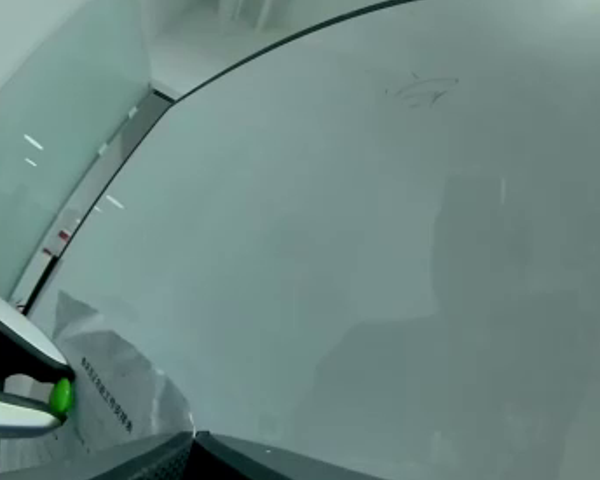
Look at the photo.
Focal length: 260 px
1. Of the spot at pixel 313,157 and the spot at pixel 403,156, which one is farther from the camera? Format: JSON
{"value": "spot at pixel 313,157"}
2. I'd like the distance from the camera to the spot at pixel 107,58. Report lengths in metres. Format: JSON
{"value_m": 1.062}
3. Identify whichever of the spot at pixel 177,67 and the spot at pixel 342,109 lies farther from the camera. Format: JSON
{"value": "spot at pixel 177,67"}
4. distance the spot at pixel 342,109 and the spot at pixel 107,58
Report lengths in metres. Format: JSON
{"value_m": 1.567}
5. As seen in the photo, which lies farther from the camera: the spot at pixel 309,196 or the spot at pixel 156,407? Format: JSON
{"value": "spot at pixel 309,196"}
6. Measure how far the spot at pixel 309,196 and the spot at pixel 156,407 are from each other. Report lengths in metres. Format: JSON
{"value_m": 0.157}
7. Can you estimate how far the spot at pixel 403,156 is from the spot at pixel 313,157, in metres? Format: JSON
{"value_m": 0.065}
